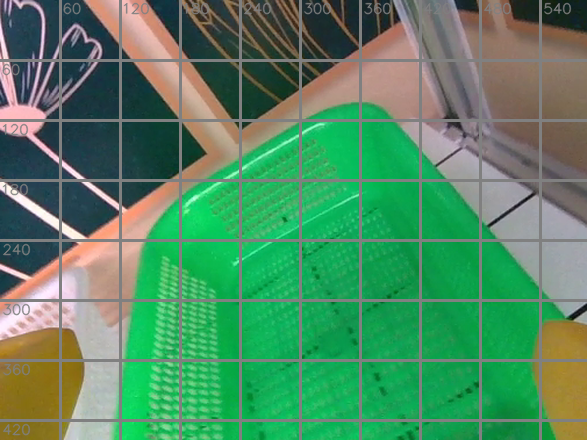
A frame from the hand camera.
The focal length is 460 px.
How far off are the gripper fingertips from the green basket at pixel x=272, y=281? 37.1 cm from the fingertips.
